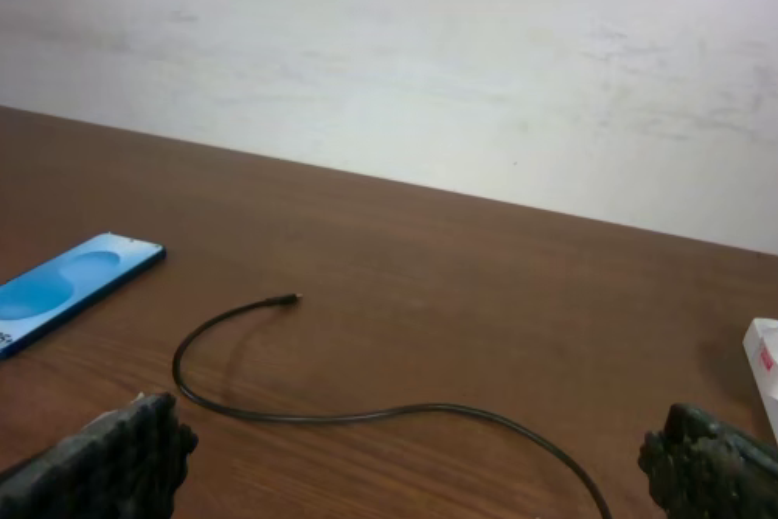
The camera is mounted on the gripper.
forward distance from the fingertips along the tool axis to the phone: 23.0 centimetres
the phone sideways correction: left: 30.6 centimetres
